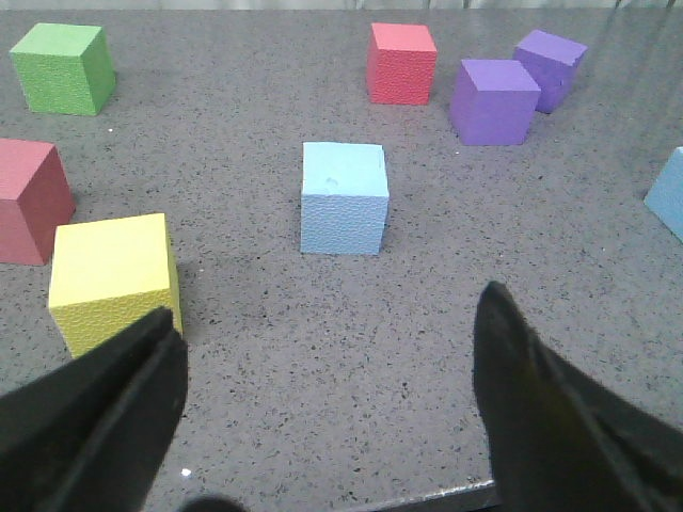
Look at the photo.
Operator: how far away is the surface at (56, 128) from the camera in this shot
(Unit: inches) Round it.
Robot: 19 inches
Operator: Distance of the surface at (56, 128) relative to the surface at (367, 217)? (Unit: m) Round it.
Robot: 0.31 metres
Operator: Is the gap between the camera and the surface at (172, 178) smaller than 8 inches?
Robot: Nope
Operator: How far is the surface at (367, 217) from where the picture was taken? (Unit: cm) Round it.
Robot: 37 centimetres
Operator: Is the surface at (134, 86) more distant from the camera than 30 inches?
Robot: Nope
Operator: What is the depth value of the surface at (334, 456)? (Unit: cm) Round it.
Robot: 29 centimetres
